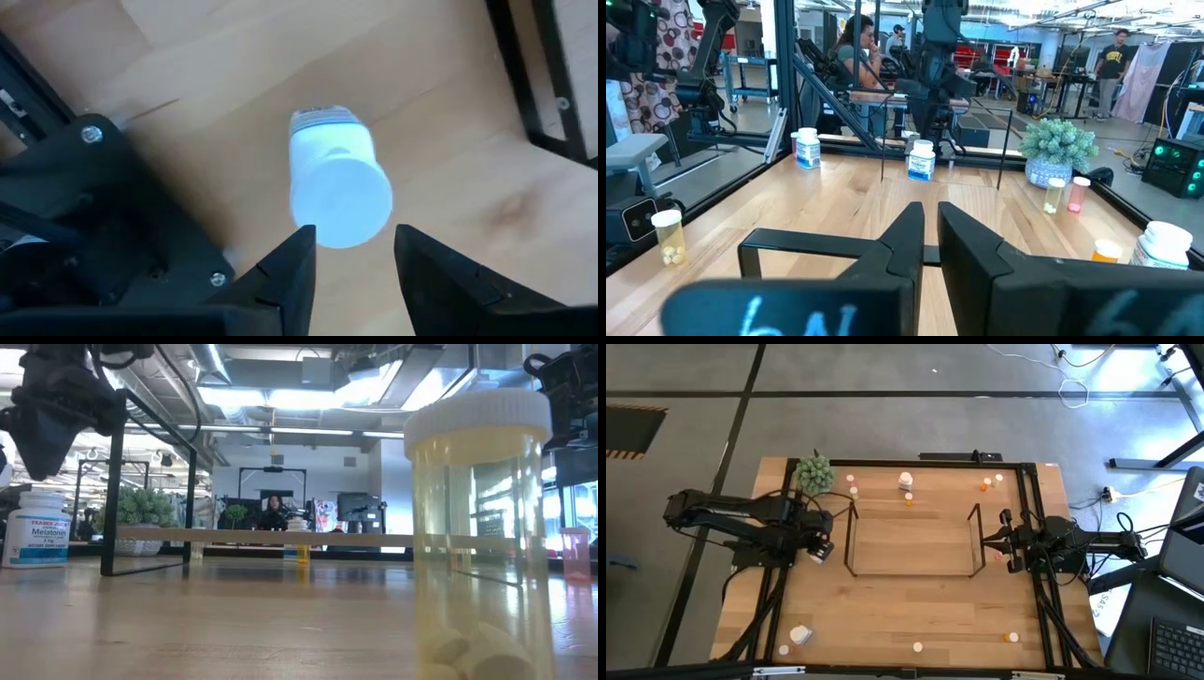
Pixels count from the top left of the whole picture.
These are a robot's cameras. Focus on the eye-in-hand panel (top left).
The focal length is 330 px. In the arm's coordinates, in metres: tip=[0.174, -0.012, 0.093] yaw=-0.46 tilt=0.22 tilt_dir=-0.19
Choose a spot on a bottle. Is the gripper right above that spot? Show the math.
Bottle: at (336, 186)
Going straight down, the gripper lands at: (340, 224)
Offset right in the picture: about -0.002 m
Offset up in the picture: about 0.015 m
Picture right, in the arm's axes = (cos(yaw), sin(yaw)) = (cos(-0.46), sin(-0.46)) = (0.896, -0.444)
Picture up, in the arm's axes = (-sin(yaw), cos(yaw)) = (0.444, 0.896)
Move = offset right * picture right + offset up * picture up = -0.002 * (0.896, -0.444) + 0.015 * (0.444, 0.896) = (0.005, 0.014) m
Goal = tip + move = (0.174, -0.012) + (0.005, 0.014) = (0.179, 0.002) m
Length of the move = sqrt(0.005^2 + 0.014^2) = 0.015 m
Lined up (within 0.02 m)? 0.015 < 0.02, so yes
